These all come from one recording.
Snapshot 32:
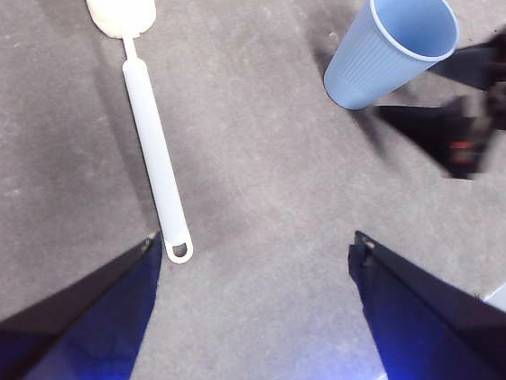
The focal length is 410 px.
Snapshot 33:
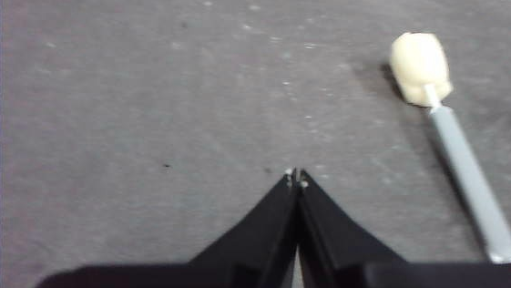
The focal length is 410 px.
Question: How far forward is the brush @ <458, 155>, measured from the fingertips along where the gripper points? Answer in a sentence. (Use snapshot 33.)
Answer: The forward offset of the brush @ <458, 155> from the gripper's fingertips along the approach axis is 18.3 cm.

